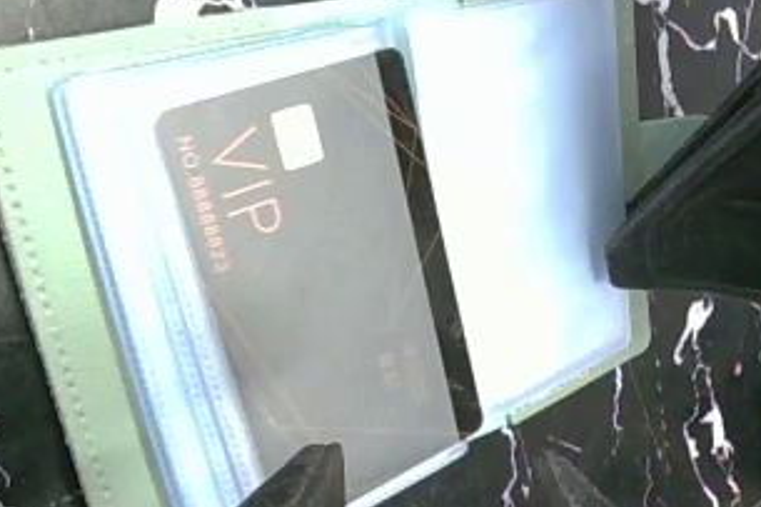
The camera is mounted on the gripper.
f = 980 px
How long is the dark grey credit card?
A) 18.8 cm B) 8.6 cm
B
